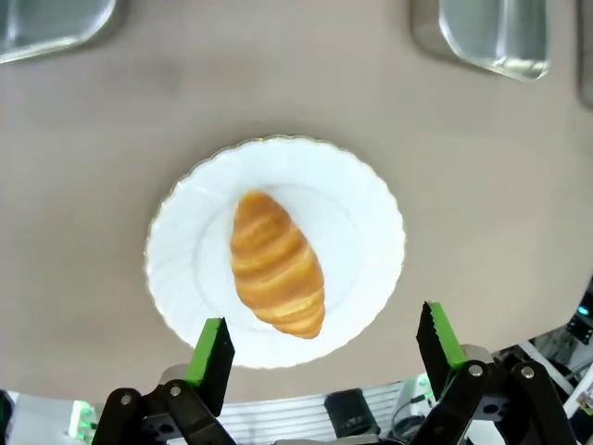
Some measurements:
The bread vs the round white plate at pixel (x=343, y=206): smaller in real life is the bread.
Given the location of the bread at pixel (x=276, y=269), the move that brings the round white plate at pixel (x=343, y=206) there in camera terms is 5 cm left, 5 cm down and 3 cm back.
